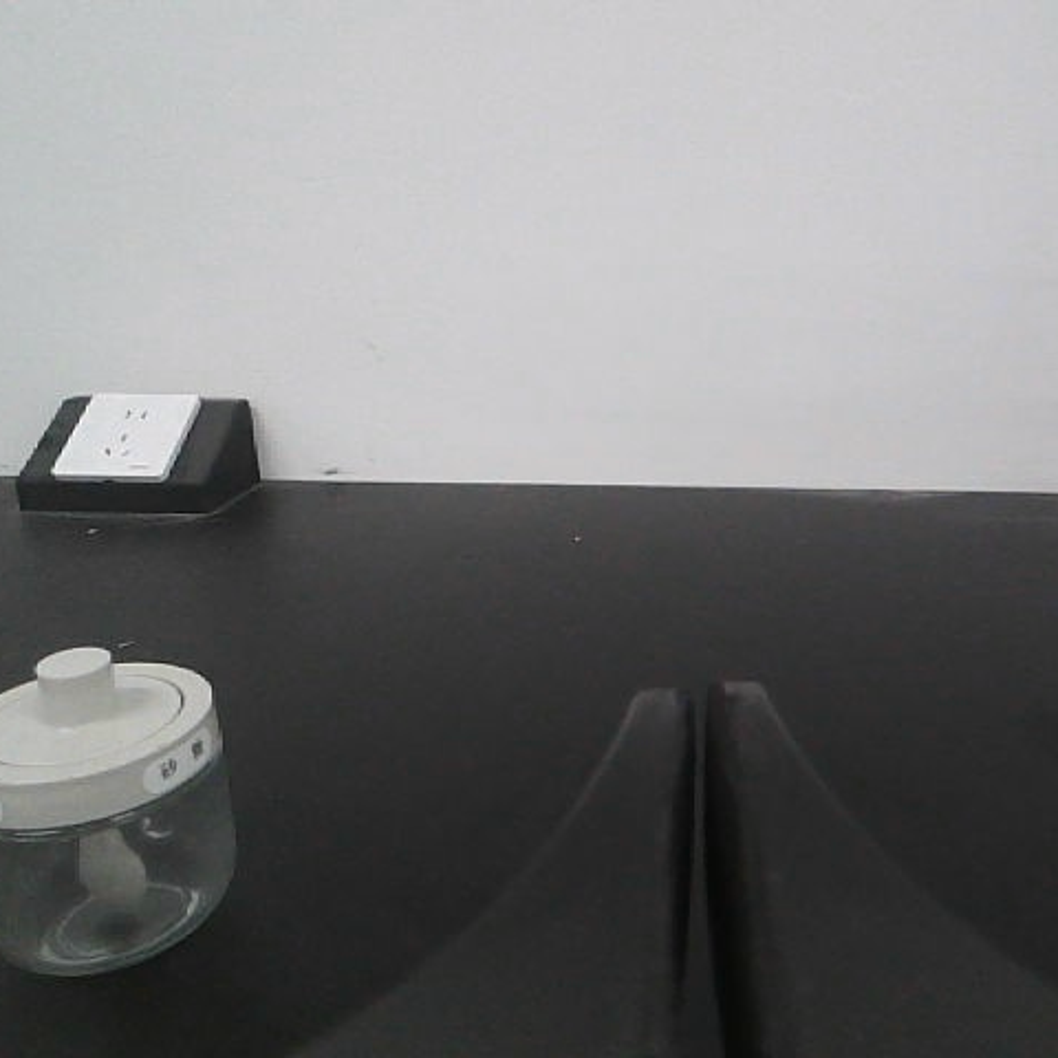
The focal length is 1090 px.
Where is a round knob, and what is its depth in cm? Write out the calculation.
Location: (76, 677)
Edge pixels: (71, 649), (82, 721)
Span in the image = √((82 - 71)² + (721 - 649)²) = 73 px
True span ≈ 2.5 cm
Distance from the camera = focal length · true span / span in the image = 1090 · 2.5 / 73 = 37.3 cm
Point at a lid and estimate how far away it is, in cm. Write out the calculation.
Location: (100, 737)
Edge pixels: (102, 651), (102, 816)
Span in the image = 816 - 651 = 165 px
True span ≈ 5.5 cm
Distance from the camera = focal length · true span / span in the image = 1090 · 5.5 / 165 = 36.3 cm
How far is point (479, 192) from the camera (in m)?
0.820
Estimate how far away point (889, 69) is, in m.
0.777
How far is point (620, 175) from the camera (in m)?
0.810
